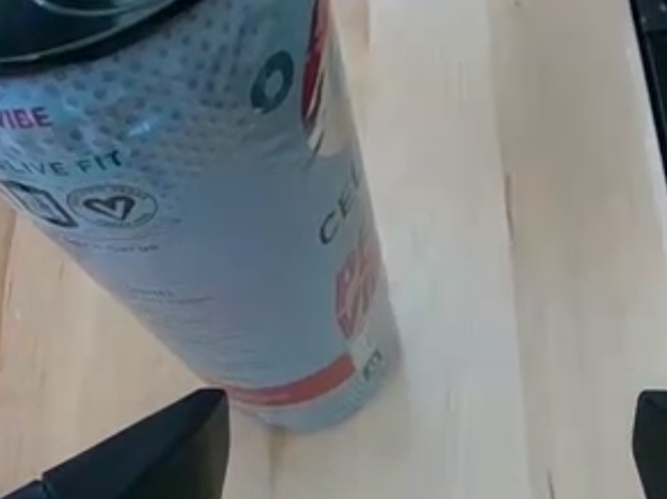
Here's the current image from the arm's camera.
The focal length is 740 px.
Q1. What depth would a depth sensor at the camera report for the slim pale can at column 152, row 131? [cm] A rough figure will do. Digits only.
A1. 9

Q2. Determine whether the point at column 420, row 312 or the point at column 212, row 367 is closer to the camera.
A2. point at column 212, row 367

Q3. Compute the depth of the point at column 287, row 472 in camera coordinates. [cm] A rough figure will do. Digits only.
A3. 21

Q4. How far away from the viewer does the point at column 548, row 159 sit? [cm] A rough figure will do. Digits only.
A4. 24

Q5. Which is farther away in this picture, the point at column 106, row 234 or the point at column 569, row 44?
A5. point at column 569, row 44

Q6. Can you tell how far the point at column 260, row 436 is from the camera? [cm] A rough figure will do. Digits only.
A6. 21

